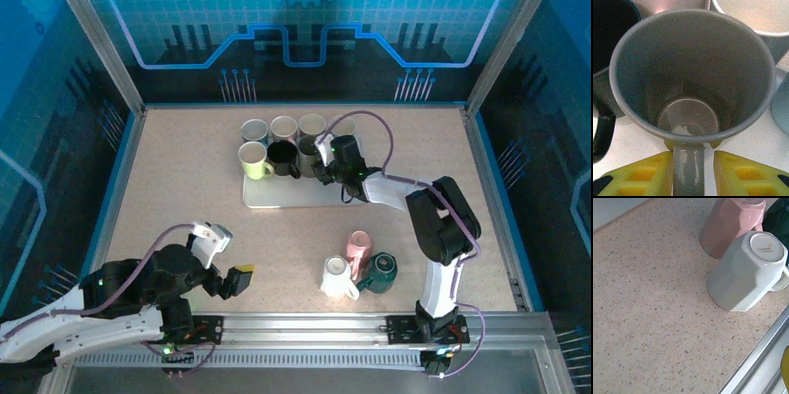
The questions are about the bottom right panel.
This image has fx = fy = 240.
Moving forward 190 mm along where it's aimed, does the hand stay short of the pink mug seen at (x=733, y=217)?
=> yes
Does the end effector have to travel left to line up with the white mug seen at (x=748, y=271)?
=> no
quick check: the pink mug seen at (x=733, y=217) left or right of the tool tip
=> right
